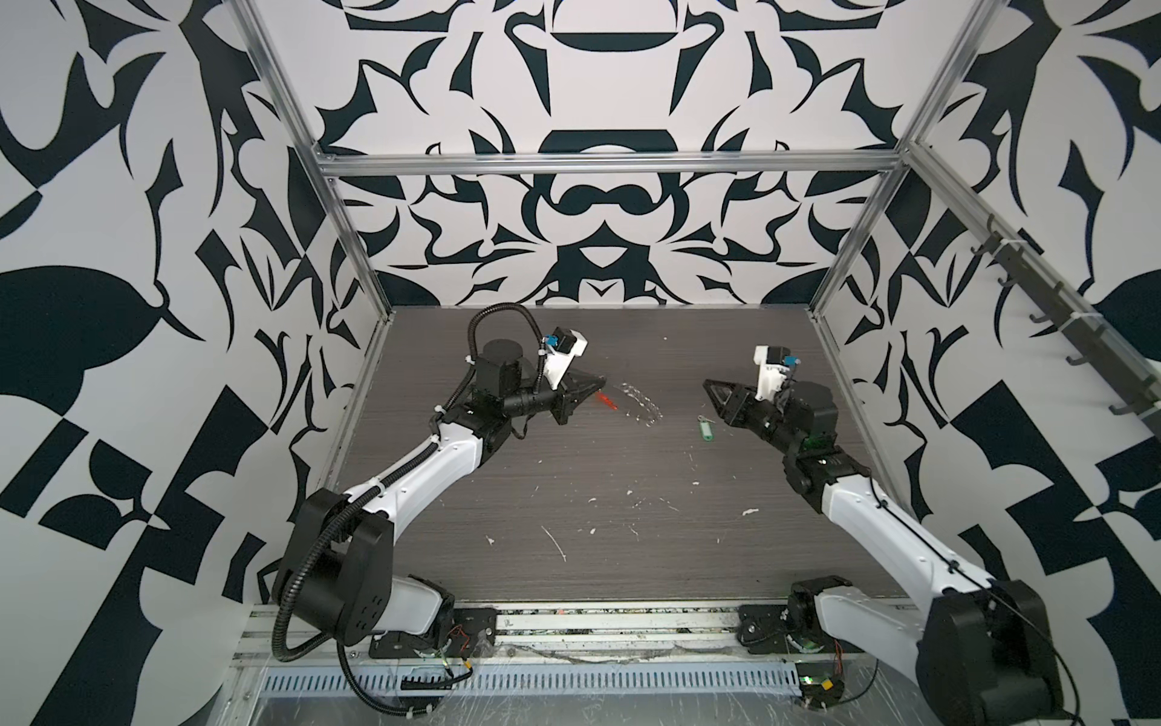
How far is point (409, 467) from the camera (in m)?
0.515
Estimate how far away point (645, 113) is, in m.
0.901
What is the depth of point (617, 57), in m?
0.816
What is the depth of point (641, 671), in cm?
72.3
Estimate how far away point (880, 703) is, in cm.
69.6
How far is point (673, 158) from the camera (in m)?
0.961
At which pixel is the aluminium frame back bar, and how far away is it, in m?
(323, 164), 0.946 m
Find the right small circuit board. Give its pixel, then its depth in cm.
(822, 685), 71.6 cm
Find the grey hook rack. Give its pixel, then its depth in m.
(1021, 272), 0.661 m
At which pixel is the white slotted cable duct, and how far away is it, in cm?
(529, 680), 71.5 cm
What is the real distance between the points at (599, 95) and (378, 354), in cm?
81.5
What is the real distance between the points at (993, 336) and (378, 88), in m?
1.163
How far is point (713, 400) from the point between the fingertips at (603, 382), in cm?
19.3
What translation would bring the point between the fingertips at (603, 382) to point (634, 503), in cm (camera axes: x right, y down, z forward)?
6.7, 24.4, 11.0
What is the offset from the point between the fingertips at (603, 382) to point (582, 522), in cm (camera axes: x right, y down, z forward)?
-3.6, 27.3, 8.7
